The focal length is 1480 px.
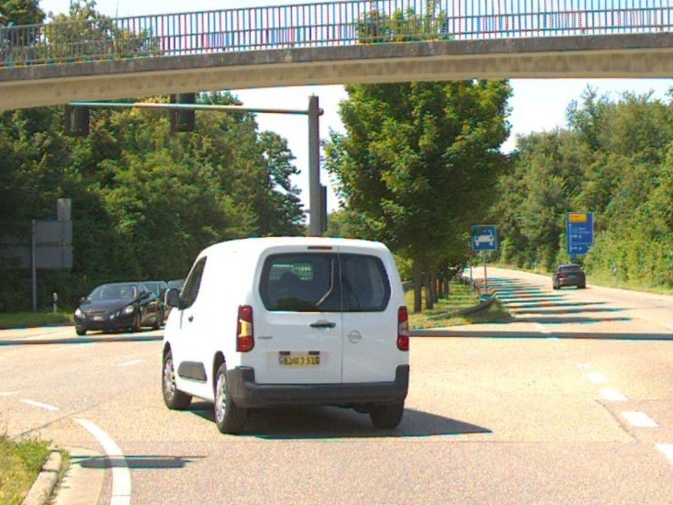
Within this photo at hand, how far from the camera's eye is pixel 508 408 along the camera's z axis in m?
16.7

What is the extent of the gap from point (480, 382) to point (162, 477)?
9.73 meters

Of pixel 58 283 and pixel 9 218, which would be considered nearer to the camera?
pixel 9 218

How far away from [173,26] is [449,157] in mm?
11136

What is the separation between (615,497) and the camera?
1000 centimetres

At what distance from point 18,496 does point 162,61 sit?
26393 mm

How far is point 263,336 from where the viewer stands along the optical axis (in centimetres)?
1352

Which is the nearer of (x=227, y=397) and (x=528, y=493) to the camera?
(x=528, y=493)

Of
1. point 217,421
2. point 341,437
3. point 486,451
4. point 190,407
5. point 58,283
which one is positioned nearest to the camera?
point 486,451

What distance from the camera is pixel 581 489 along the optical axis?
1033 cm

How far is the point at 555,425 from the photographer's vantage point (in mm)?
14914

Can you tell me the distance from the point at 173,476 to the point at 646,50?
22706mm

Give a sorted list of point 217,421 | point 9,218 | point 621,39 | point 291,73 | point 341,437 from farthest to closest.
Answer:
point 9,218 > point 291,73 > point 621,39 > point 217,421 > point 341,437

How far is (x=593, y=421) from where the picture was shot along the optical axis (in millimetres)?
15290

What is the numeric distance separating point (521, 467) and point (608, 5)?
21.6 m

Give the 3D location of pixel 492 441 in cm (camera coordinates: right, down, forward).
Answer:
(143, 165, 1357)

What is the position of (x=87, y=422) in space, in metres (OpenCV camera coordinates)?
(-2.52, 1.66, 15.52)

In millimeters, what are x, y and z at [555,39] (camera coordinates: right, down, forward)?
(4731, -4407, 31865)

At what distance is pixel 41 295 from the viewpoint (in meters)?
72.0

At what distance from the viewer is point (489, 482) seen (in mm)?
10704

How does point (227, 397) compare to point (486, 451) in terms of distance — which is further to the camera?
point (227, 397)

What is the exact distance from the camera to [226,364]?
14.4 m

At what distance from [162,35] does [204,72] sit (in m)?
1.29
